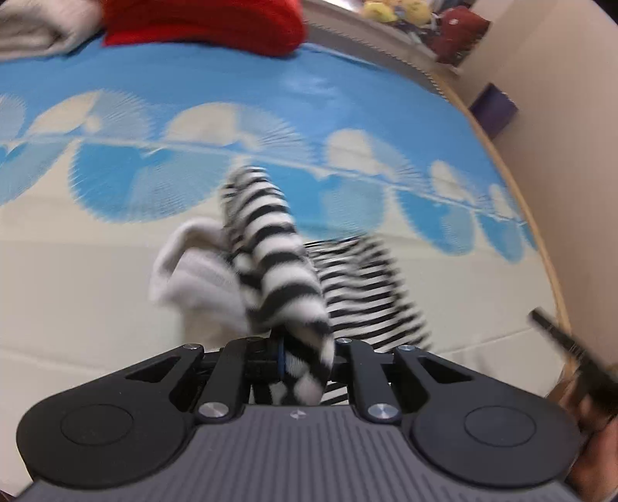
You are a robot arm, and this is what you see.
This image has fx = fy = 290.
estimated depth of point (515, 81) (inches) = 37.8
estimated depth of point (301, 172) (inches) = 19.2
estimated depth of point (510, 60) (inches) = 35.9
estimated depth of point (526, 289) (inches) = 23.9
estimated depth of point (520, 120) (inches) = 40.2
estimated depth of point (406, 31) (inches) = 40.4
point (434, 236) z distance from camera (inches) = 21.2
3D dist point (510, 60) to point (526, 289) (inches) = 48.8
